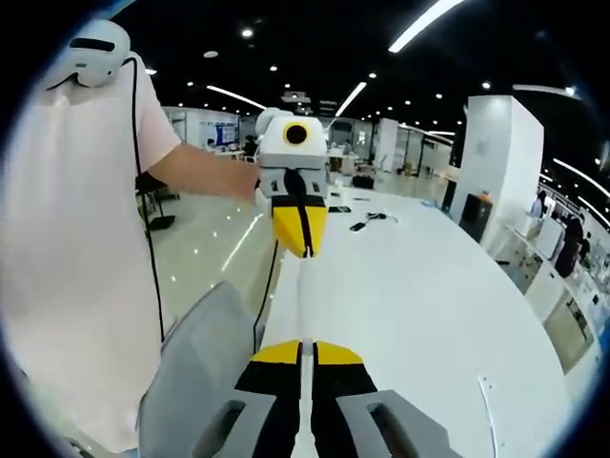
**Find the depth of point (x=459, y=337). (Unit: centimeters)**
About 42.1 cm.

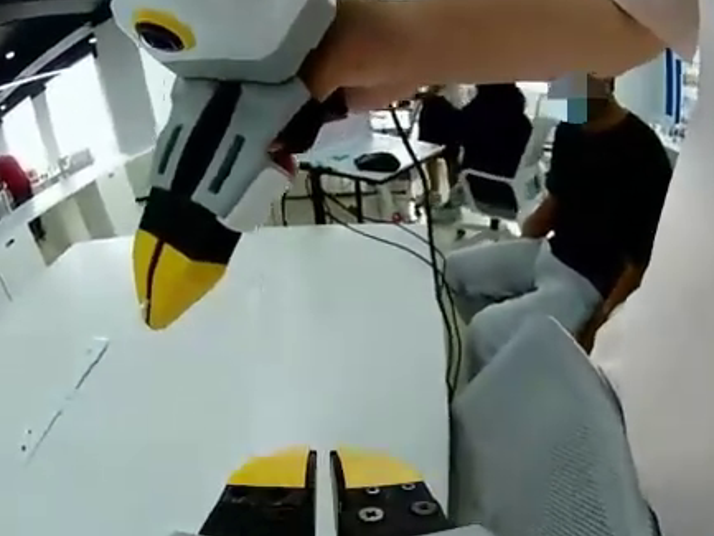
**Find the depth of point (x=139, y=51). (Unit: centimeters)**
About 300.0 cm.

